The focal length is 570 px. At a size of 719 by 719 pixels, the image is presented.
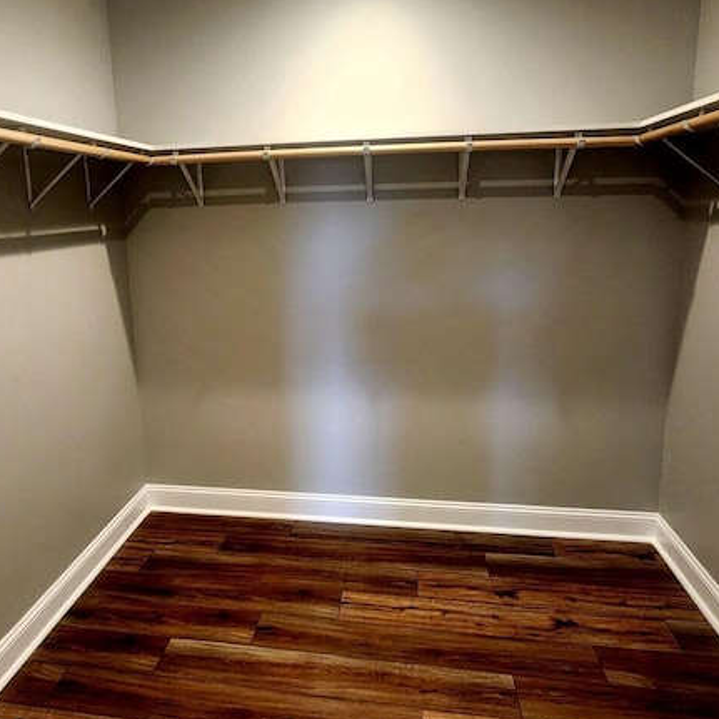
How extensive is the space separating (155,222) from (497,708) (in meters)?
2.16

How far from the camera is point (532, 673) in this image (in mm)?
1920

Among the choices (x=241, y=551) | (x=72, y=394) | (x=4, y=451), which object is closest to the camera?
(x=4, y=451)

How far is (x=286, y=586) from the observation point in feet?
7.44

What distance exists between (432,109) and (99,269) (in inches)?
58.8

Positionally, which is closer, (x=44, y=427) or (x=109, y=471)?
(x=44, y=427)

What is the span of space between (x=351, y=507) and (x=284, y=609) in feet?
2.16

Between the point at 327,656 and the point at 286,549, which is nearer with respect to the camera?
the point at 327,656

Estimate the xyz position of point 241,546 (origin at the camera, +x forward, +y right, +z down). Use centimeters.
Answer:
(251, -53, 81)

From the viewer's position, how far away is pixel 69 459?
208cm

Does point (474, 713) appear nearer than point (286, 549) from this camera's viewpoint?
Yes

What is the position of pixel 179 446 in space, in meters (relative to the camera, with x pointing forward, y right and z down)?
(2.70, -0.88, 0.41)

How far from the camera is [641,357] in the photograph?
2.43 m

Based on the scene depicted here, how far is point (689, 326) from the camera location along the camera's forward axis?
7.40ft

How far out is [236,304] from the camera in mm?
2479

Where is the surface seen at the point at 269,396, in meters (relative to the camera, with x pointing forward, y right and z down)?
(2.59, -0.42, 0.16)

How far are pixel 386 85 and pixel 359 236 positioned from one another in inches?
23.6

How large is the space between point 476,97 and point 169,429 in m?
1.98

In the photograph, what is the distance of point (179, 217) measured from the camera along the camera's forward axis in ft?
7.83

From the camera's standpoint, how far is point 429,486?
267cm

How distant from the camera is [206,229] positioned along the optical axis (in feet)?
7.85

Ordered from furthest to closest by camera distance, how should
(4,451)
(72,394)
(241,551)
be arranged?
1. (241,551)
2. (72,394)
3. (4,451)

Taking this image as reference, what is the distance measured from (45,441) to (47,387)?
7.4 inches
